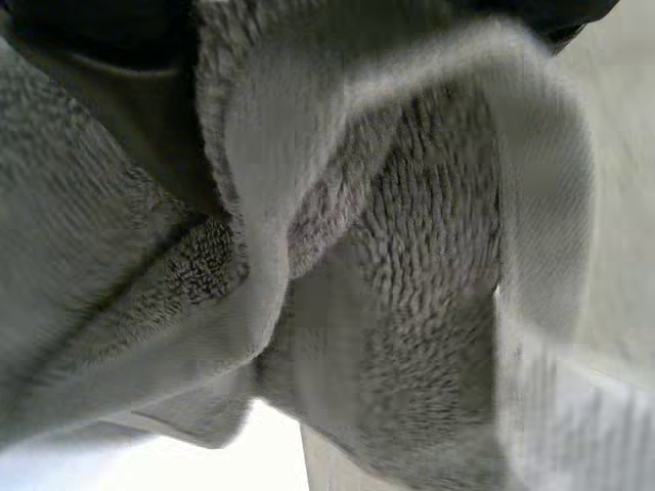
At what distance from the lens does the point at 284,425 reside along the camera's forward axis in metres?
0.564

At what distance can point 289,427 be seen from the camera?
574 mm

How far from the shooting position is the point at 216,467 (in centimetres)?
43.2

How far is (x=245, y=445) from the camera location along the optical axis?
0.485 meters

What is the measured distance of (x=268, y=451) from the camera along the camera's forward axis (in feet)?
1.713
